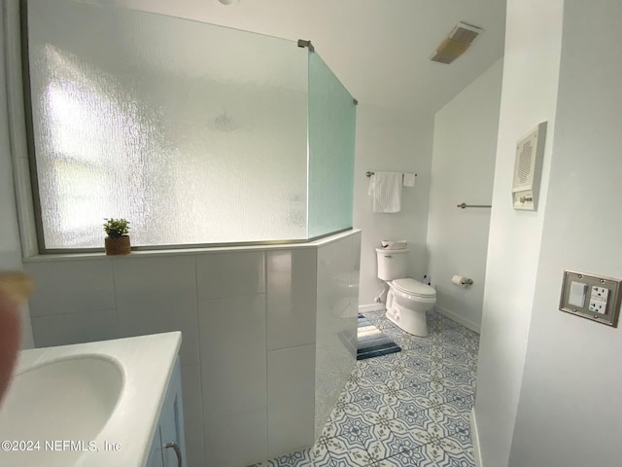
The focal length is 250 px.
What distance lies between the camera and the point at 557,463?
0.73 m

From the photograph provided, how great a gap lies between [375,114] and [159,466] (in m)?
2.78

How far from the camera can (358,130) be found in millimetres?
2486

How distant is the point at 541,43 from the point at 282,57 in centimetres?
95

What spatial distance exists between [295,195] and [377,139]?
5.76 ft

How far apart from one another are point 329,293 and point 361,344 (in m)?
1.11

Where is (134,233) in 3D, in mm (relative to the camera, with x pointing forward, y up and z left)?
(974, -2, 691)

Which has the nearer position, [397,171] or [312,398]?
[312,398]

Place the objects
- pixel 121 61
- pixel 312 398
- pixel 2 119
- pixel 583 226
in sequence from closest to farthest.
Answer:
pixel 583 226 < pixel 2 119 < pixel 121 61 < pixel 312 398

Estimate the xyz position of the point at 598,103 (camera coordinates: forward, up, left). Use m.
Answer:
(0.62, 0.32, -0.72)

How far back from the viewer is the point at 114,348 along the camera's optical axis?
65 centimetres

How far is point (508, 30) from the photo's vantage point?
43.4 inches

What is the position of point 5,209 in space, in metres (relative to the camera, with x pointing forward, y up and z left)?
(0.78, 0.07, 0.95)

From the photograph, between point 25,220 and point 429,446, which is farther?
point 429,446

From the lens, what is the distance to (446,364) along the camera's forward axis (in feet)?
6.23

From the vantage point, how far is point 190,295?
0.98m

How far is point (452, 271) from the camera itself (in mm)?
2555

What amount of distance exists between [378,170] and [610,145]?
6.75 feet

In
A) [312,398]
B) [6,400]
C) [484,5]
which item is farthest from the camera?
[484,5]

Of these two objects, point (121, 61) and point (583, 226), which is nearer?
point (583, 226)

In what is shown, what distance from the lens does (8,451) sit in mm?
489

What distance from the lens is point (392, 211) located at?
260 cm

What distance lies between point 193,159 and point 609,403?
4.86 feet
